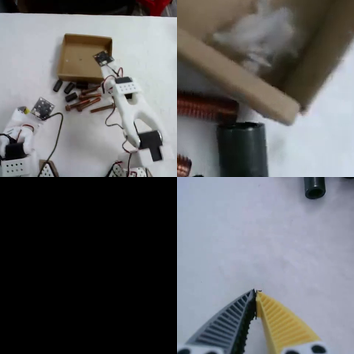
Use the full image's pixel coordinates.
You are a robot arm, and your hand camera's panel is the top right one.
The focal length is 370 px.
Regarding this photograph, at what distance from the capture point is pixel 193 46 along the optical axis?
94 mm

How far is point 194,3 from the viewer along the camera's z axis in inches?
5.45

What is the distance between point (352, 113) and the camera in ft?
0.502

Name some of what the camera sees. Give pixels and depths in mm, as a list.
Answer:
- white scrap [255,31]: 143 mm

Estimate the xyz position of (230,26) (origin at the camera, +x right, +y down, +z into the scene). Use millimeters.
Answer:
(-13, -23, 141)

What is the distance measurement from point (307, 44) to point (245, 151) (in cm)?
4.8

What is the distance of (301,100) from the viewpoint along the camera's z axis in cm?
11.9

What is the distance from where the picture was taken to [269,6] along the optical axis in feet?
0.472

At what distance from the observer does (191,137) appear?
0.463 ft

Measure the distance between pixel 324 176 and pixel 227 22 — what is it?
71 millimetres

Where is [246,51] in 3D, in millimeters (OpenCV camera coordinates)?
(-7, -14, 142)

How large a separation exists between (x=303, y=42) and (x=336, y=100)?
0.027 metres

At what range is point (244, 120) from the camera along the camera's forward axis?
143 mm

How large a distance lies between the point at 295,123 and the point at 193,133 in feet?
0.132

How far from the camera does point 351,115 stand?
0.502 feet
